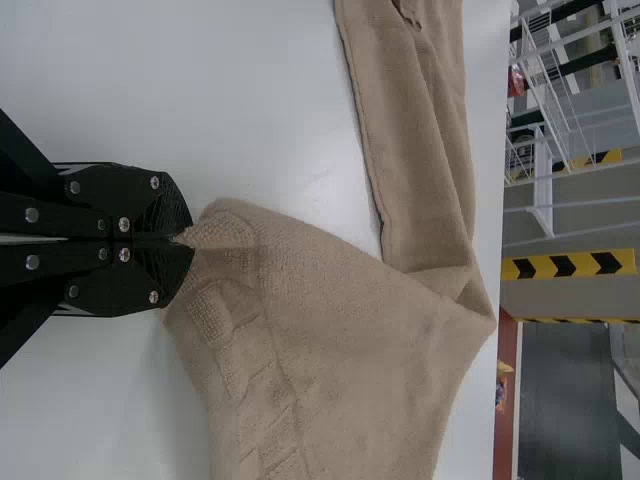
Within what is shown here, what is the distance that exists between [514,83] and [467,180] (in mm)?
1356

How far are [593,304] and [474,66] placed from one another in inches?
88.71

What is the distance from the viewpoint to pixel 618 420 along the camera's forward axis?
4959mm

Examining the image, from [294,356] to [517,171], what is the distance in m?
2.534

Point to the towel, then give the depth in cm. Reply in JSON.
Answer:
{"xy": [340, 321], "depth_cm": 25.6}

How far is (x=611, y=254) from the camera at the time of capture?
1889mm

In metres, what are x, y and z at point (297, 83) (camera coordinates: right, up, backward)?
(-0.020, 0.117, -0.297)

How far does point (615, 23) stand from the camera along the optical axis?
1214 mm

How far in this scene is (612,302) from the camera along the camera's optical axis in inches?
86.00

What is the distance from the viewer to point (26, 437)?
15.5cm

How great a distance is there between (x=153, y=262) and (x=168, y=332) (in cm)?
7.0

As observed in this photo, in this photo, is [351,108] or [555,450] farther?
[555,450]

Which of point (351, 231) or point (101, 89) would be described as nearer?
point (101, 89)

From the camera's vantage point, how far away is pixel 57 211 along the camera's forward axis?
10.8cm

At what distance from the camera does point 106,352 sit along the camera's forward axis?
0.180 meters

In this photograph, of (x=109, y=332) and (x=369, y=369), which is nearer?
(x=109, y=332)

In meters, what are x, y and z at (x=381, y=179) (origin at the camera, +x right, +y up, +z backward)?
(0.051, 0.052, -0.353)

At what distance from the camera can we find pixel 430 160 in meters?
0.373
